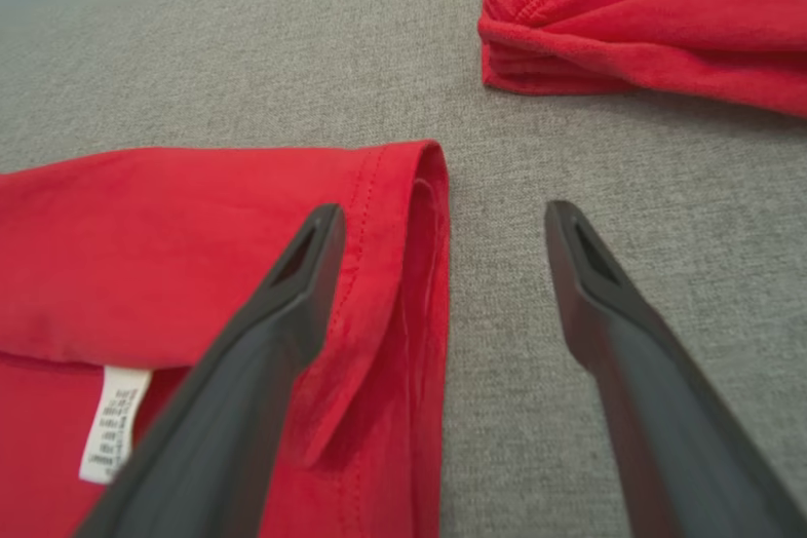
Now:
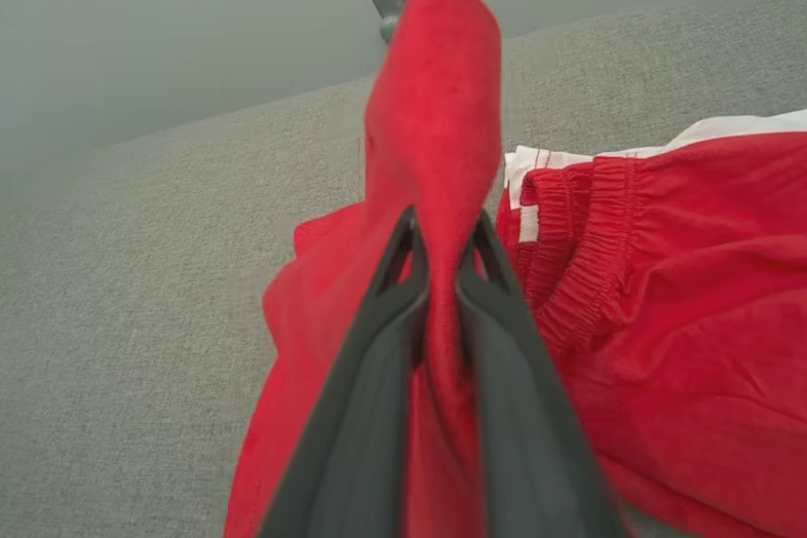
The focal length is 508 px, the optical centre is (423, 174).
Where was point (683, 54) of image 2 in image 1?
out of view
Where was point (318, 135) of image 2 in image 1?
out of view
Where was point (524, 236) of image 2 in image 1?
out of view
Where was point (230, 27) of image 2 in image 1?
out of view
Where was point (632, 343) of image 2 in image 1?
out of view
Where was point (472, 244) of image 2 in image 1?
on the gripper
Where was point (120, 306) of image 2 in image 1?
[54, 68]
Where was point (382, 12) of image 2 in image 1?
out of view
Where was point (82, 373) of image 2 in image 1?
out of view
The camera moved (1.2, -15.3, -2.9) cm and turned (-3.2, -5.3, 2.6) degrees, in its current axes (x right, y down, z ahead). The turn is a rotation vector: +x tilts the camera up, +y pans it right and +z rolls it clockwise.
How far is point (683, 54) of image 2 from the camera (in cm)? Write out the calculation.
Same point in image 1: out of view, so can't triangulate
Depth by eye ≈ 30.2 cm
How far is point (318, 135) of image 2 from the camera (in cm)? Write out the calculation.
Same point in image 1: out of view, so can't triangulate
Depth by eye ≈ 36.5 cm
